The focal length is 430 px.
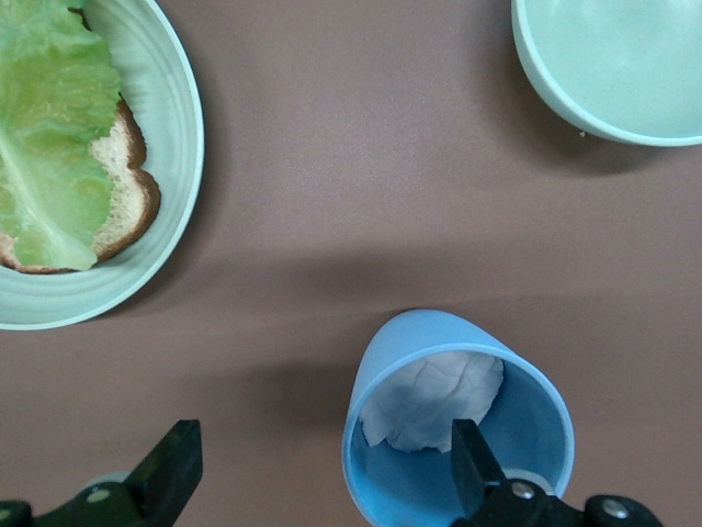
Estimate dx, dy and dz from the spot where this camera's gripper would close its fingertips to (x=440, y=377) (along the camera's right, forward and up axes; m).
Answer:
(0.051, 0.036, 0.011)

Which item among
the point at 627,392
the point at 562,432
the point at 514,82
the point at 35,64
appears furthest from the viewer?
the point at 627,392

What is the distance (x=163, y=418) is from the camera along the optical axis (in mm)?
253

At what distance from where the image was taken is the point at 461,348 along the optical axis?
0.143m

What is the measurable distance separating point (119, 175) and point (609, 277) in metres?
0.271

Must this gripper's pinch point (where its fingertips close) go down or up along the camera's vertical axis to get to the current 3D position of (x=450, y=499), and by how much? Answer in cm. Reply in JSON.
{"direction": "down", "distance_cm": 3.3}

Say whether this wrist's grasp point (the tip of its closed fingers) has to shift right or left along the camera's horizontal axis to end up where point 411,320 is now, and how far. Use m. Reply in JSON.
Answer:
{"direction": "right", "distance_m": 0.039}

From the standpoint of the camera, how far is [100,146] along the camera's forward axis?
0.216 m

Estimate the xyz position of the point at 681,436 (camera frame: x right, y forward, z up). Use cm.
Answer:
(19.2, 24.8, -9.9)

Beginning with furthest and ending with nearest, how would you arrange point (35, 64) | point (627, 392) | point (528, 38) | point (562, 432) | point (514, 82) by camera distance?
point (627, 392) → point (514, 82) → point (35, 64) → point (528, 38) → point (562, 432)

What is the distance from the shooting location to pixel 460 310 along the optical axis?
0.242 metres

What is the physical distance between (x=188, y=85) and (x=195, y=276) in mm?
101

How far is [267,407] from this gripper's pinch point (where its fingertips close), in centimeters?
9.9

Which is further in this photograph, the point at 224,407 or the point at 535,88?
the point at 224,407

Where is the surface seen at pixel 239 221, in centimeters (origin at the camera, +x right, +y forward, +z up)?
(-6.4, 23.8, 2.6)

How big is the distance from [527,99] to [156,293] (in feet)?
0.762

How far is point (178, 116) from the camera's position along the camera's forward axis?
0.223 m

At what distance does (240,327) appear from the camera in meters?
0.245

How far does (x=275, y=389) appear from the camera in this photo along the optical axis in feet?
0.819

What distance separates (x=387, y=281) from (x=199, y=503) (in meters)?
0.180

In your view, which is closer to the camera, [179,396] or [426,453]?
[426,453]

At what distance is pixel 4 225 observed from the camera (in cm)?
20.5

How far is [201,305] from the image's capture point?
0.244 m

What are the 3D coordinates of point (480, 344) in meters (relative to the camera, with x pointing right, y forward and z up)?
(0.043, 0.145, -0.026)

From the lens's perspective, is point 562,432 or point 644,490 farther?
point 644,490

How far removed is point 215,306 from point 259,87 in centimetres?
12.4

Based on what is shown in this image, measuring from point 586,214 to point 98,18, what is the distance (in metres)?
0.274
